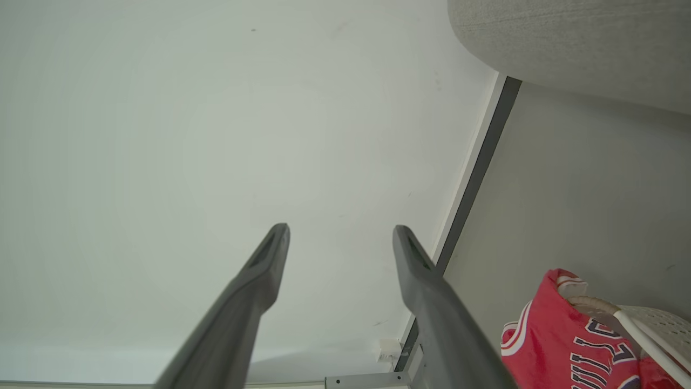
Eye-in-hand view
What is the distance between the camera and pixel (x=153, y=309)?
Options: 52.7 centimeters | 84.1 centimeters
84.1 centimeters
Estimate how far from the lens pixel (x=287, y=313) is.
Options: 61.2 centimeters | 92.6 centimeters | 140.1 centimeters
92.6 centimeters
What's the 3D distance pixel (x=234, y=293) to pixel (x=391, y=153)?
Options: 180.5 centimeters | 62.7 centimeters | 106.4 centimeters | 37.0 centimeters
62.7 centimeters
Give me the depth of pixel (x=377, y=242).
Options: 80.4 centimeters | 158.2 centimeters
80.4 centimeters
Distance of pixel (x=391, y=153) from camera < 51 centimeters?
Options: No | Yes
No
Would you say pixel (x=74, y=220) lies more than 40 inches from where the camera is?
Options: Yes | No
No
